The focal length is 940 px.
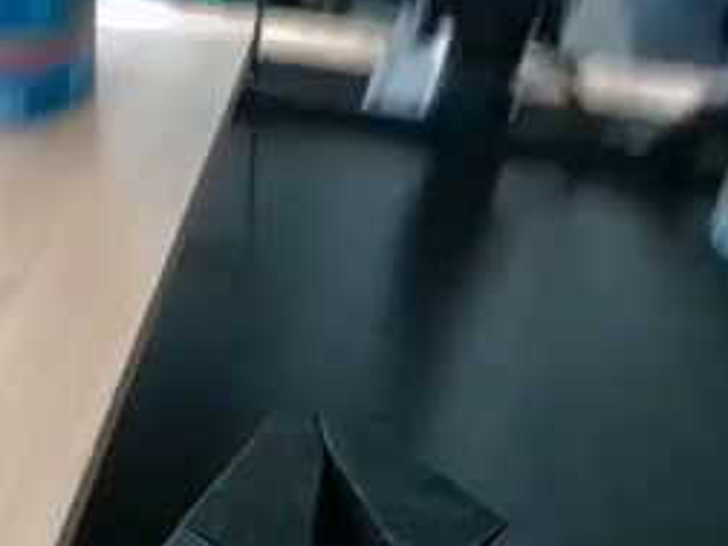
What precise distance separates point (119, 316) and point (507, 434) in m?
0.25

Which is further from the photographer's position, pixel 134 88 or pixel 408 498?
pixel 134 88

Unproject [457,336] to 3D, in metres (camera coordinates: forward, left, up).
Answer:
(0.552, -0.052, -0.037)

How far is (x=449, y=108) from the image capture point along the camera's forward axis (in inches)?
28.46

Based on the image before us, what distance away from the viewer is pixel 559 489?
18.40 inches

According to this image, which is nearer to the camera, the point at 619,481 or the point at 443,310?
the point at 619,481

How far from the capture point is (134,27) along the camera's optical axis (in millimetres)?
500

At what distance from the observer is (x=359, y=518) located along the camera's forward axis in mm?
81

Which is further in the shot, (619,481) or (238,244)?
(238,244)

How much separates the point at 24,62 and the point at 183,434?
19.8cm

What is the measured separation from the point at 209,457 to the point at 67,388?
18.4 cm

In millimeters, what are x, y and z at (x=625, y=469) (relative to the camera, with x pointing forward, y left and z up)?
(483, -127, -98)

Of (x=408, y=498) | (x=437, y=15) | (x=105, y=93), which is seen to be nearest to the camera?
(x=408, y=498)

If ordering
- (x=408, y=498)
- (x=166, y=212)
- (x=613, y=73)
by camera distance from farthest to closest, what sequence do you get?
(x=613, y=73), (x=166, y=212), (x=408, y=498)

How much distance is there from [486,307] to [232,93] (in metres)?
0.21

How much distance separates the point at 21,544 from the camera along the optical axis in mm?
236

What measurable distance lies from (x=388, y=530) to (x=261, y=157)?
632 mm

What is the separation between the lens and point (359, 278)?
0.59m

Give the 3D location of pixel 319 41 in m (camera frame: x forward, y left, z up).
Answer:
(0.842, 0.043, 0.206)

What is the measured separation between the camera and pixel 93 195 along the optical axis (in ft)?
1.21

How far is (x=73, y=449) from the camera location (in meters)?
0.27

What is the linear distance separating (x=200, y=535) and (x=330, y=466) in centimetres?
2.0

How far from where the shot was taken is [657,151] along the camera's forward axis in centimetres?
72.2
